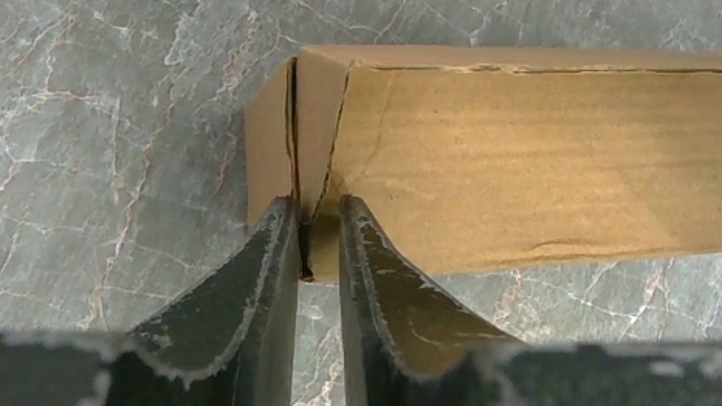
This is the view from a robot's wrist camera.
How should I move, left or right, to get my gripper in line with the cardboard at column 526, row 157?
right
